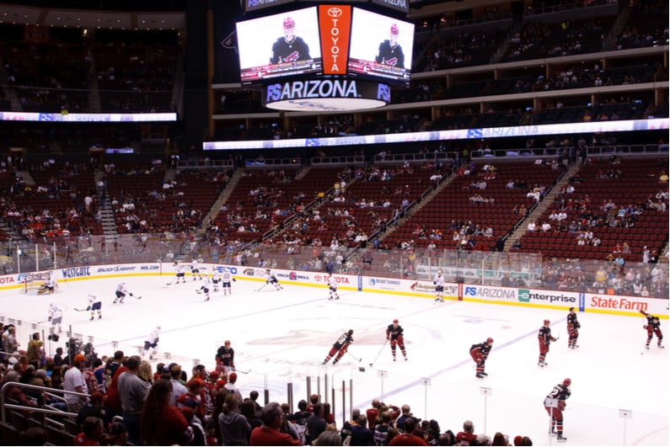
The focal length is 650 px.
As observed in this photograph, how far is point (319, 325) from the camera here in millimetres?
20562

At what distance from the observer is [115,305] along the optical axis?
79.9ft

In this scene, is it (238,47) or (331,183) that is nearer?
(238,47)

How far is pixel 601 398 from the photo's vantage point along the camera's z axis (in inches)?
512

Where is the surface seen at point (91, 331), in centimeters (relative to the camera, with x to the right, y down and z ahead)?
(-733, 325, 1970)

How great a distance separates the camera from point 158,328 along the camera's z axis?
644 inches

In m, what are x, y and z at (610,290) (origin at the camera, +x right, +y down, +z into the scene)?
(9.20, 2.25, 21.86)

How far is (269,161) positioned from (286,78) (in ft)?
82.7

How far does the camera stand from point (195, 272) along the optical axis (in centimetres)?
3095

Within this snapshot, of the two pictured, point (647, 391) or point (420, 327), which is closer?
point (647, 391)

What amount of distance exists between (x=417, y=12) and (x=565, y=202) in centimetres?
1986

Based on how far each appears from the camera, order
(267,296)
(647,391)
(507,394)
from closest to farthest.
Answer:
(507,394), (647,391), (267,296)

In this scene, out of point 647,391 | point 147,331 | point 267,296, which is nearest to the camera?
point 647,391

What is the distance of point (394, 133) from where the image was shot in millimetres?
37438

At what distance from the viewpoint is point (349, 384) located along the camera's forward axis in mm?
10930

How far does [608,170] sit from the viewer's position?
99.3 feet

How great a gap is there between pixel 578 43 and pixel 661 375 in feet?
80.1

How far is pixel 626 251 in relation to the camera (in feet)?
78.3

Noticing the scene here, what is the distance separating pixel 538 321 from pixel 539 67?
71.9 feet

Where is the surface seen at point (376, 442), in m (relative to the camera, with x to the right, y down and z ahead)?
(0.47, 2.49, 7.43)

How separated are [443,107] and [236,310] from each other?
2187 centimetres

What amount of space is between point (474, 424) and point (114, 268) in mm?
26304

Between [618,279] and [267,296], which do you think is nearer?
[618,279]
